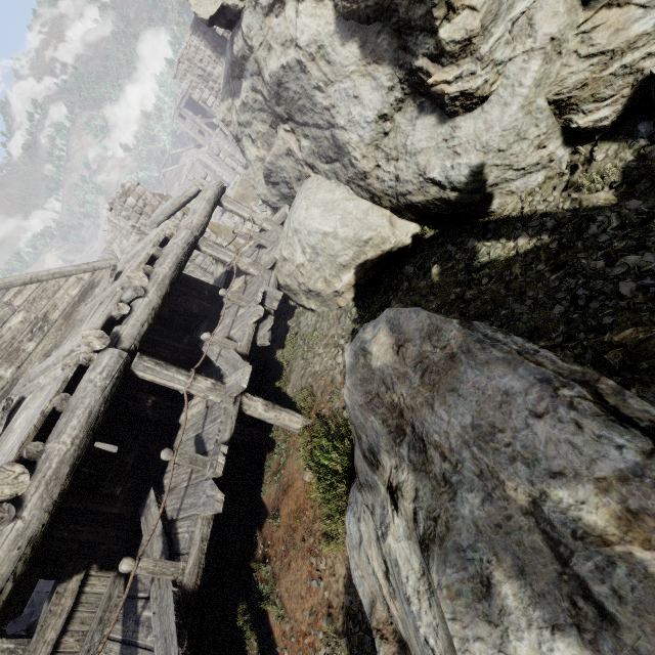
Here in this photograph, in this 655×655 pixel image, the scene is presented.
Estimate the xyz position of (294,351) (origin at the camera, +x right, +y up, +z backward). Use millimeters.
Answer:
(-991, -717, -9758)

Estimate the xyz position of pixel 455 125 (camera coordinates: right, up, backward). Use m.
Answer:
(2.05, 3.23, -5.23)

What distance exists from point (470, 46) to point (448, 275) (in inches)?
133

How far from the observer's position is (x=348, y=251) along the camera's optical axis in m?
7.55

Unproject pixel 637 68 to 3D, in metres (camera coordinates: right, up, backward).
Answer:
(3.92, 3.29, -4.15)

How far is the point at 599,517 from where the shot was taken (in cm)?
134

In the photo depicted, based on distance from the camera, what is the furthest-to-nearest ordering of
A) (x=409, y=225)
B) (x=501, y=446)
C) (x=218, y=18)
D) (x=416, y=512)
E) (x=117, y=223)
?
1. (x=117, y=223)
2. (x=218, y=18)
3. (x=409, y=225)
4. (x=416, y=512)
5. (x=501, y=446)

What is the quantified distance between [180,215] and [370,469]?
16232 mm

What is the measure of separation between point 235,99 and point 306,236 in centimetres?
572

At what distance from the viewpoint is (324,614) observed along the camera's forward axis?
5.27 m

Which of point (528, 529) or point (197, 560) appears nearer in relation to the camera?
point (528, 529)

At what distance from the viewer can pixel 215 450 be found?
5.79 meters

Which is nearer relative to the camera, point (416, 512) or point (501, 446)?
point (501, 446)

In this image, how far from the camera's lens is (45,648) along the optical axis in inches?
199

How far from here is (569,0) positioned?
4.05m

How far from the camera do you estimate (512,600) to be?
1.38 meters

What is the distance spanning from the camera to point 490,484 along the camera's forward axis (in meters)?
1.74

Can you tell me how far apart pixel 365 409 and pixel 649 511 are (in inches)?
74.1

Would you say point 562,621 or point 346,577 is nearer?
point 562,621

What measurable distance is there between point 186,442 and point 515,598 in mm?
6906

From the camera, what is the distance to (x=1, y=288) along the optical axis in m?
7.23

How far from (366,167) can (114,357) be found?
6134 mm

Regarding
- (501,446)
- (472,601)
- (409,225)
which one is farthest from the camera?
(409,225)
